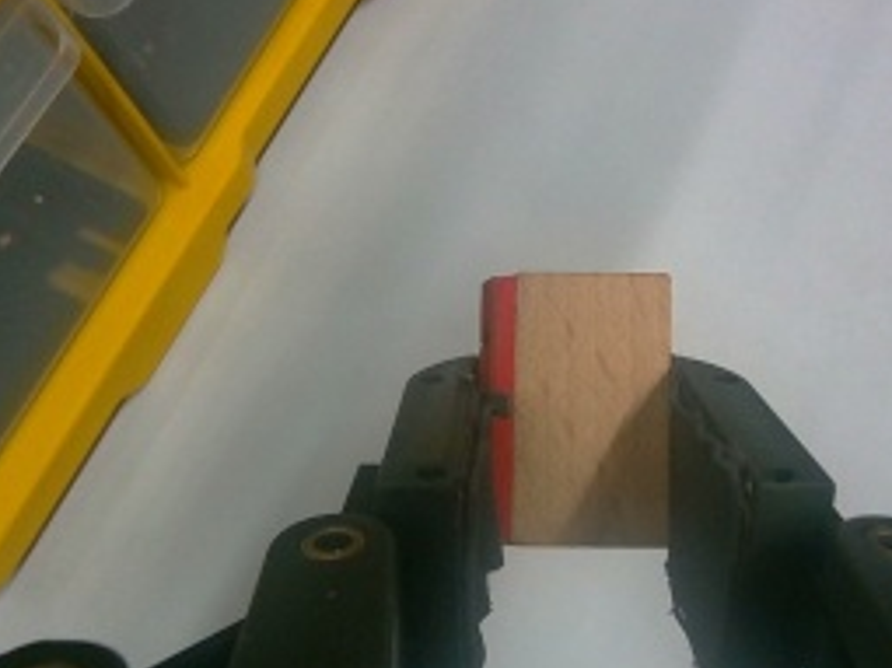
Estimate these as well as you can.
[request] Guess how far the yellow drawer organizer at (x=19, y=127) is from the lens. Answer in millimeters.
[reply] The yellow drawer organizer at (x=19, y=127) lies at roughly 157 mm from the camera.
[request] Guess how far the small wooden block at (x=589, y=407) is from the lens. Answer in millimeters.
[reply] The small wooden block at (x=589, y=407) lies at roughly 88 mm from the camera.
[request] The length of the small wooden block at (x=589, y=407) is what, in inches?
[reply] The real-world length of the small wooden block at (x=589, y=407) comes to approximately 1.2 in.
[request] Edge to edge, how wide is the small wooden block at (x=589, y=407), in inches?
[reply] The estimated width of the small wooden block at (x=589, y=407) is 0.7 in.
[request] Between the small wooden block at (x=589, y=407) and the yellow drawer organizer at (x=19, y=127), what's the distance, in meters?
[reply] A string stretched from the small wooden block at (x=589, y=407) to the yellow drawer organizer at (x=19, y=127) would measure 0.142 m.
